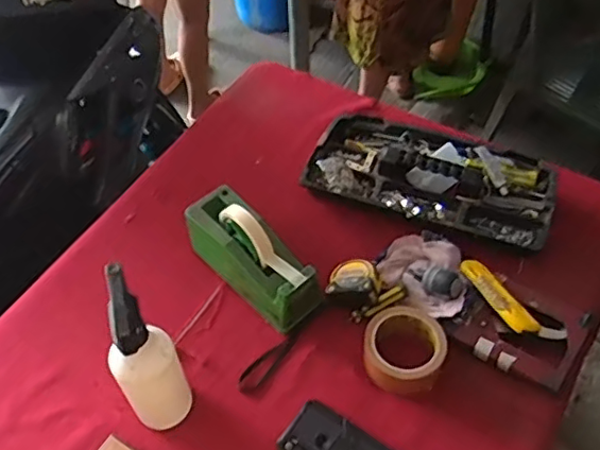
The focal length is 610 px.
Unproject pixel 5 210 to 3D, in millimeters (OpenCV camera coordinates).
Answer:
(-570, -28, 1184)

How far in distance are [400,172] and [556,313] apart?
1.026 ft

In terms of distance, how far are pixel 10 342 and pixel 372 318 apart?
503 millimetres

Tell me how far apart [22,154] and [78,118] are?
0.423ft

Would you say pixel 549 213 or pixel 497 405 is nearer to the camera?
pixel 497 405

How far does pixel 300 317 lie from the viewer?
807 mm

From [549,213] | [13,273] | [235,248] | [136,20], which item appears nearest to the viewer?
[235,248]

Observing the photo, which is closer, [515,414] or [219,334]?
[515,414]

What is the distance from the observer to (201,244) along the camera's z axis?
86.3 cm

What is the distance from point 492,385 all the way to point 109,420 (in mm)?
475

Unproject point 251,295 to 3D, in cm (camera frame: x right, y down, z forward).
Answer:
(-6.8, 9.8, 84.6)

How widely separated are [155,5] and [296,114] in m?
1.111

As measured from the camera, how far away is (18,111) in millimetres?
1220

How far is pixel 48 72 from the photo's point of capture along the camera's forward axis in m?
1.168

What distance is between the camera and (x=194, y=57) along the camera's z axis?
1.968m

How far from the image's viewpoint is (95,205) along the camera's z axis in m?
1.252

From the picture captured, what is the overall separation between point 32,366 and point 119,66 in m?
0.790

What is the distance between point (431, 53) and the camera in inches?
82.65

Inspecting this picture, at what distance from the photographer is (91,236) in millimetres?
932

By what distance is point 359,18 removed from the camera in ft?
5.737

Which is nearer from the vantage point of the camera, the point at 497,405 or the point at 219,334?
the point at 497,405

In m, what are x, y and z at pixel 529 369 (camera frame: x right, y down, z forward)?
(0.281, 0.178, 0.749)

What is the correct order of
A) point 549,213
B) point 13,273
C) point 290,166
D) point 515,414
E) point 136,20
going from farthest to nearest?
point 136,20 → point 13,273 → point 290,166 → point 549,213 → point 515,414
